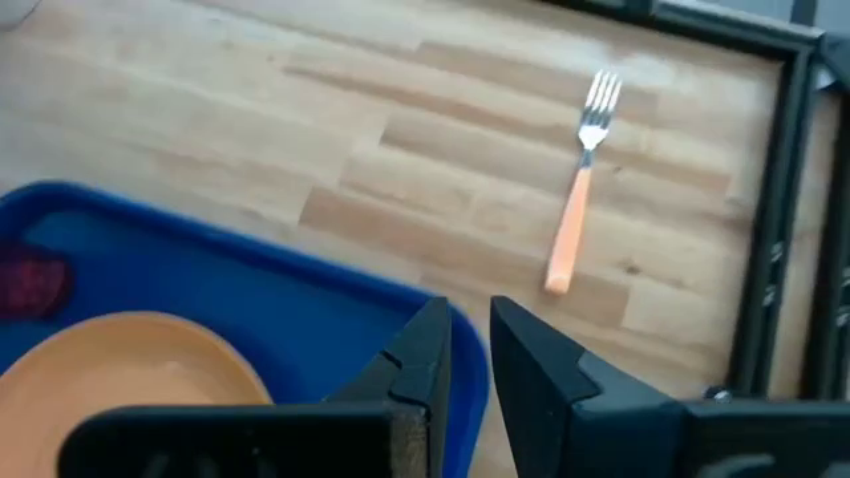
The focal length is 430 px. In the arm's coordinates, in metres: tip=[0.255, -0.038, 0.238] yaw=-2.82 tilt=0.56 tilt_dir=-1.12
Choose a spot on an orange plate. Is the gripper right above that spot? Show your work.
Orange plate: pixel (130, 357)
Spot straight below the gripper: (469, 322)
Offset right in the picture ≈ -0.283 m
Offset up in the picture ≈ -0.030 m
Picture right, in the arm's axes = (cos(yaw), sin(yaw)) = (cos(-2.82), sin(-2.82)) = (-0.949, -0.316)
Picture up, in the arm's axes = (-sin(yaw), cos(yaw)) = (0.316, -0.949)
Move = offset right × picture right + offset up × picture up = -0.283 × (-0.949, -0.316) + (-0.030) × (0.316, -0.949) = (0.259, 0.118) m
Target = tip + move = (0.255, -0.038) + (0.259, 0.118) = (0.514, 0.080) m
Distance to move = √(0.259² + 0.118²) = 0.285 m
Lined up (within 0.02 m)? 0.285 ≥ 0.02, so no
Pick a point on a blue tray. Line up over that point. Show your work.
Blue tray: pixel (154, 260)
Spot straight below the gripper: (469, 322)
Offset right in the picture ≈ -0.278 m
Offset up in the picture ≈ 0.052 m
Picture right, in the arm's axes = (cos(yaw), sin(yaw)) = (cos(-2.82), sin(-2.82)) = (-0.949, -0.316)
Picture up, in the arm's axes = (-sin(yaw), cos(yaw)) = (0.316, -0.949)
Move = offset right × picture right + offset up × picture up = -0.278 × (-0.949, -0.316) + 0.052 × (0.316, -0.949) = (0.280, 0.039) m
Target = tip + move = (0.255, -0.038) + (0.280, 0.039) = (0.535, 0.001) m
Distance to move = √(0.280² + 0.039²) = 0.283 m
Already lined up (within 0.02 m)? 0.283 ≥ 0.02, so no
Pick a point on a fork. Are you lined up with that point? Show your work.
Fork: pixel (603, 94)
Spot straight below the gripper: (469, 322)
Offset right in the picture ≈ 0.126 m
Offset up in the picture ≈ 0.208 m
Picture right, in the arm's axes = (cos(yaw), sin(yaw)) = (cos(-2.82), sin(-2.82)) = (-0.949, -0.316)
Picture up, in the arm's axes = (-sin(yaw), cos(yaw)) = (0.316, -0.949)
Move = offset right × picture right + offset up × picture up = 0.126 × (-0.949, -0.316) + 0.208 × (0.316, -0.949) = (-0.054, -0.237) m
Target = tip + move = (0.255, -0.038) + (-0.054, -0.237) = (0.201, -0.275) m
Distance to move = √((-0.054)² + (-0.237)²) = 0.243 m
Lined up (within 0.02 m)? 0.243 ≥ 0.02, so no
